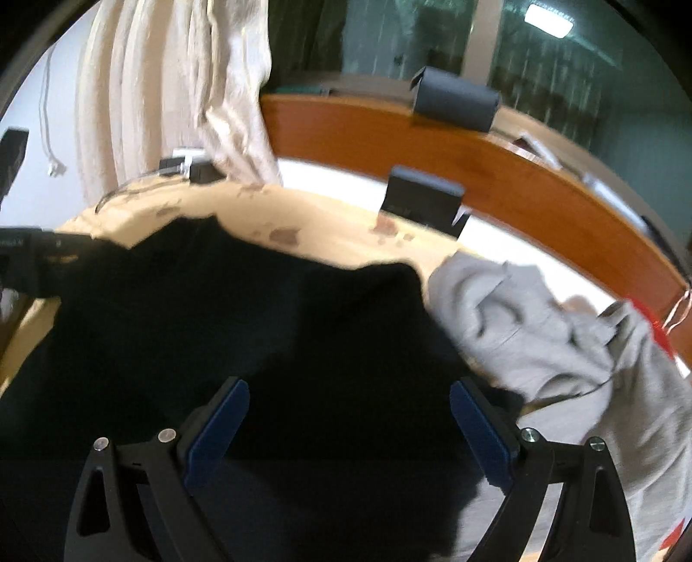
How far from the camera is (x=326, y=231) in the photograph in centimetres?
31.7

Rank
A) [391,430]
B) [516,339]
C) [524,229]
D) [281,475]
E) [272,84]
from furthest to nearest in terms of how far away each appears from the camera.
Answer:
[272,84]
[524,229]
[516,339]
[391,430]
[281,475]

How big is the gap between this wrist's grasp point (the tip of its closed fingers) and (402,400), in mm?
46

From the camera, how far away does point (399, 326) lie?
0.197 m

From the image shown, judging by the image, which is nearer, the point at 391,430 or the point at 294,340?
the point at 391,430

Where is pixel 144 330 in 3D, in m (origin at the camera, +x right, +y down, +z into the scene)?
(-0.153, 0.019, 0.153)

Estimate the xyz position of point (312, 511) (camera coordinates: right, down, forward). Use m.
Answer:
(-0.019, 0.102, 0.102)

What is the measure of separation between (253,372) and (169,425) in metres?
0.064

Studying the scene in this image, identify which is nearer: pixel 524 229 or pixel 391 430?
pixel 391 430

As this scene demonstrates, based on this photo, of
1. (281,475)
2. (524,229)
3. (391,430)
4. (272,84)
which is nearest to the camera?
(281,475)

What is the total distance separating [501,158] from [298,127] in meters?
0.303

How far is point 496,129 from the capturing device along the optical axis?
28.9 centimetres

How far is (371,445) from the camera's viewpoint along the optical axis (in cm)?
13.2

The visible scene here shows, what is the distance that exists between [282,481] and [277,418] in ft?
0.122

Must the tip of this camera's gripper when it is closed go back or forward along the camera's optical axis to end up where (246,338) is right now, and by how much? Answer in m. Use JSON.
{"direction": "forward", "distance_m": 0.037}

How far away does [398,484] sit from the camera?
0.383 feet

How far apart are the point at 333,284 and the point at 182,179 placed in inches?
17.73

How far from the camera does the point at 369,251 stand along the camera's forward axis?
0.300 metres

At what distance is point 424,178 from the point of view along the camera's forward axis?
0.987 feet

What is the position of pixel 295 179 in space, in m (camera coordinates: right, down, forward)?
(-0.095, -0.216, 0.414)

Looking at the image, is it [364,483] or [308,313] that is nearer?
[364,483]

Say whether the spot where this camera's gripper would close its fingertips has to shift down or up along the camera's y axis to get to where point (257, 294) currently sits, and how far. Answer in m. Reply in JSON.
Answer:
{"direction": "up", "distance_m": 0.045}

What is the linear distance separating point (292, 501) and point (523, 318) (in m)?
0.204

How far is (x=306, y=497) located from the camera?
107 mm

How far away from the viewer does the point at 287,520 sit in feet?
0.317

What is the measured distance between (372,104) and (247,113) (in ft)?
0.681

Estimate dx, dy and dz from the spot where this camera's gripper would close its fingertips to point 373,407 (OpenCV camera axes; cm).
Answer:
(1.2, 2.4, 2.0)
